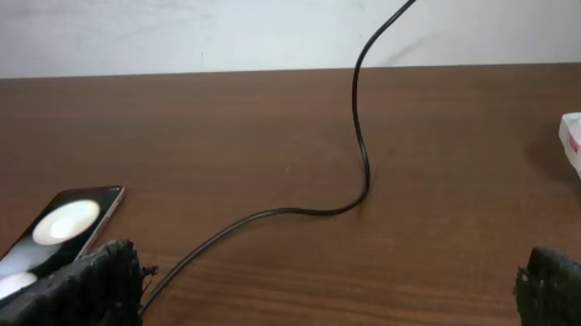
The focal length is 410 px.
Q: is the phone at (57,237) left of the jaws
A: yes
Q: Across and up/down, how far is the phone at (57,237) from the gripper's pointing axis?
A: left: 25.1cm and down: 17.8cm
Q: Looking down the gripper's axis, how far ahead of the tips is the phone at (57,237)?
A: 20.8cm
